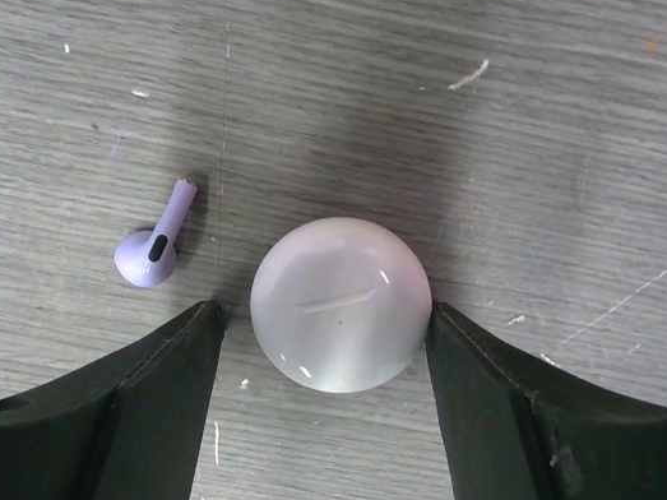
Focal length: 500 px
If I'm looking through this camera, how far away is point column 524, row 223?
I'd say 14.3 cm.

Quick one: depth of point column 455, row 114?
I'd say 13.5 cm.

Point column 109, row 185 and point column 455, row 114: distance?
About 9.8 cm.

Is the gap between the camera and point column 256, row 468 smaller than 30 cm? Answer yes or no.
yes

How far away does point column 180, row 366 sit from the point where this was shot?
About 11.2 cm from the camera.

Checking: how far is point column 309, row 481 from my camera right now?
Around 16.8 cm.

